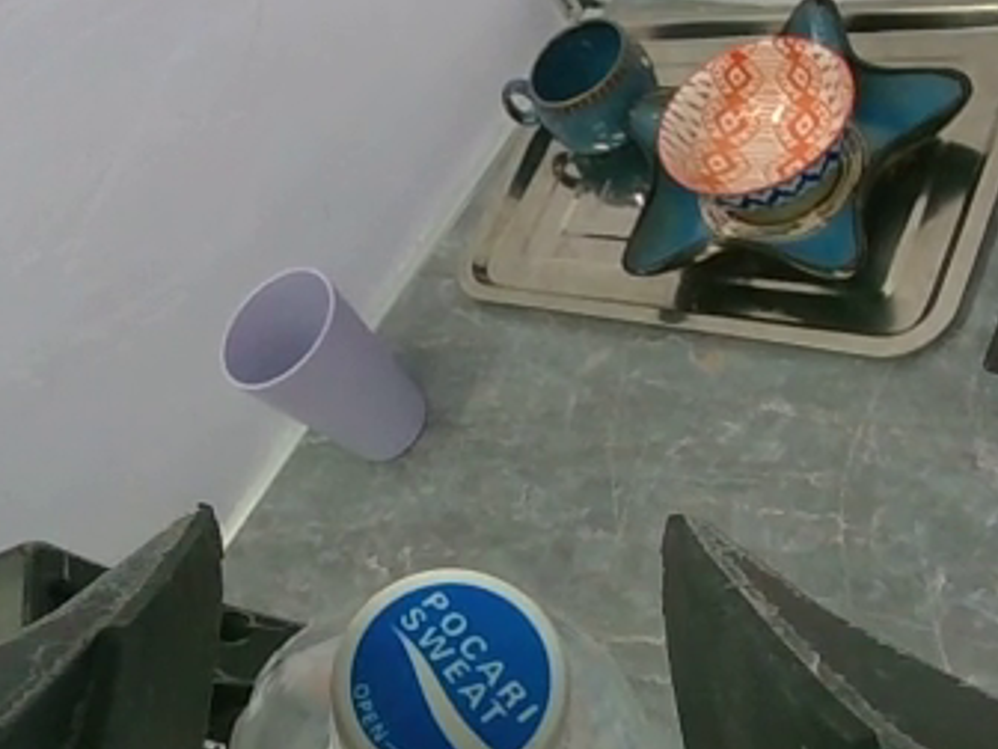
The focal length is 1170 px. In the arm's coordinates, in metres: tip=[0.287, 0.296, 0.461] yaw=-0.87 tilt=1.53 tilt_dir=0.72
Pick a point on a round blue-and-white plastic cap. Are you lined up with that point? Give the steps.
Round blue-and-white plastic cap: pixel (447, 676)
Going straight down, the gripper lands at: (595, 668)
Error right in the image: about -0.003 m
Error up in the image: about -0.016 m
Image right, in the arm's axes = (cos(yaw), sin(yaw)) = (cos(-0.87), sin(-0.87)) = (0.645, -0.764)
Image up, in the arm's axes = (-sin(yaw), cos(yaw)) = (0.764, 0.645)
Move = error right * image right + error up * image up = -0.003 * (0.645, -0.764) + (-0.016) * (0.764, 0.645) = (-0.014, -0.008) m
Target = tip + move = (0.287, 0.296) + (-0.014, -0.008) = (0.273, 0.288) m
Distance to move = sqrt((-0.014)^2 + (-0.008)^2) = 0.016 m
Lined up (within 0.02 m)? 0.016 < 0.02, so yes
